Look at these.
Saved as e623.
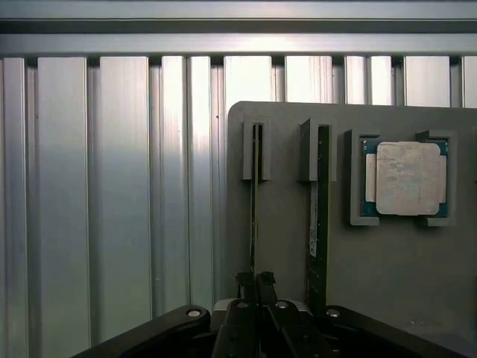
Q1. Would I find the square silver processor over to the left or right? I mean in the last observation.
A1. right

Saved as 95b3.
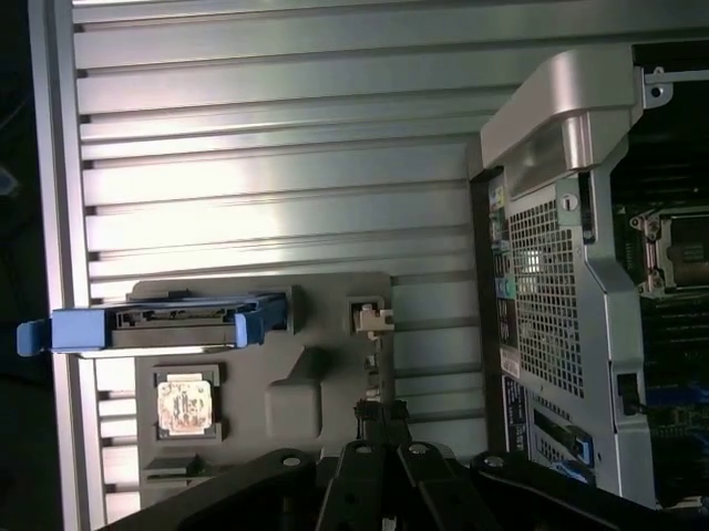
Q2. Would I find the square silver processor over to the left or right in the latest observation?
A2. left

